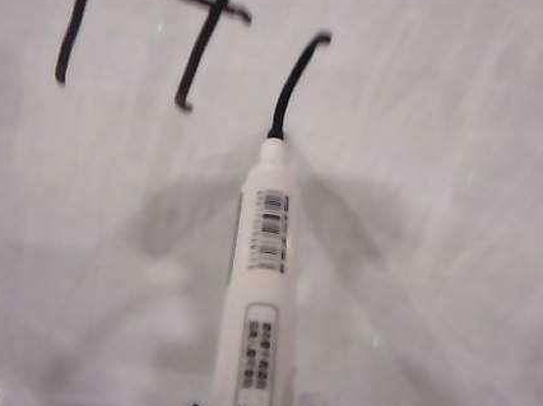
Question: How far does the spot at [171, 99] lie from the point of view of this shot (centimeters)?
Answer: About 16.5 centimeters.

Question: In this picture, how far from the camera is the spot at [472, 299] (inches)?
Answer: About 6.7 inches.

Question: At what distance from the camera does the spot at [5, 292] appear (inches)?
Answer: About 8.2 inches.

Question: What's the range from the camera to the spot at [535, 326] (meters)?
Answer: About 0.169 meters.

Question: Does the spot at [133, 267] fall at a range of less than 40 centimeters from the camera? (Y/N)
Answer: Y.

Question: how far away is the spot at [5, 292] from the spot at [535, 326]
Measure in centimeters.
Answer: About 17.5 centimeters.

